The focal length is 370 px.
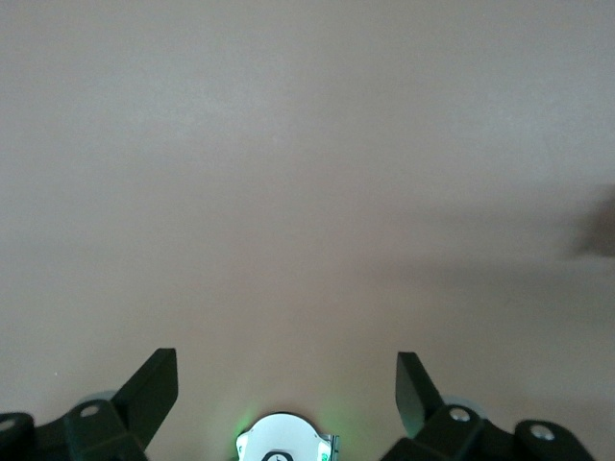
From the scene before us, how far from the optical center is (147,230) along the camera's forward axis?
643 millimetres

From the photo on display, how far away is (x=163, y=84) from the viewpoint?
588 millimetres

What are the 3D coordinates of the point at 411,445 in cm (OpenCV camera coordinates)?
(2.4, 5.0, 8.8)

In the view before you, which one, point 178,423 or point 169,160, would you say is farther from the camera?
point 178,423

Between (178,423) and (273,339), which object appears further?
(178,423)

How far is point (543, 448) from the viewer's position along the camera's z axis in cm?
9.1

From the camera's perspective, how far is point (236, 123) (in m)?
0.592

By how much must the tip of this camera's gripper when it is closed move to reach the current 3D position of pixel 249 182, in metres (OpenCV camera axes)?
(-0.090, -0.147, 0.448)

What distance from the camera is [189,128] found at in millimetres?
599

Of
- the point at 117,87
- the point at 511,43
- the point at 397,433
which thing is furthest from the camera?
the point at 397,433

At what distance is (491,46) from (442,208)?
0.248 m

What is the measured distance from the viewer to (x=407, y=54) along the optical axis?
55.3cm

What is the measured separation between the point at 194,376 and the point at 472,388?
51.1 centimetres

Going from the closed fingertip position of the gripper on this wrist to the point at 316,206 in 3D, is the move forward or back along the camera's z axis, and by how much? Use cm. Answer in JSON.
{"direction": "forward", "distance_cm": 44.9}

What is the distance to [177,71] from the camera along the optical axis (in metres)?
0.581

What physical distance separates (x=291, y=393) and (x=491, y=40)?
0.671 meters

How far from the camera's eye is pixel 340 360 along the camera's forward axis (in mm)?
671

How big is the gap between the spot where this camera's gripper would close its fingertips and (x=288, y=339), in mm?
521

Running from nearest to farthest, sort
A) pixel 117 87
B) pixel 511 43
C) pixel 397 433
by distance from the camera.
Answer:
pixel 511 43, pixel 117 87, pixel 397 433

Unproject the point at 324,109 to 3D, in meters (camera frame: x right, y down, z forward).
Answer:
(0.022, -0.195, 0.578)

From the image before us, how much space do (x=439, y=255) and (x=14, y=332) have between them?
0.800 metres

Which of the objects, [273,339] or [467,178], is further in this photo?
[273,339]

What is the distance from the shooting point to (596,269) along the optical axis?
603mm

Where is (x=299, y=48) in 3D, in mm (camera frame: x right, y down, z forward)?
(-17, -282, 562)

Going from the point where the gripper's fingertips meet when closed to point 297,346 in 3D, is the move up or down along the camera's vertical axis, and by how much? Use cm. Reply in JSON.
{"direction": "down", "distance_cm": 13.9}

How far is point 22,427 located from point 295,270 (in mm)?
541

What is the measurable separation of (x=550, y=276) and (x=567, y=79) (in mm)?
306
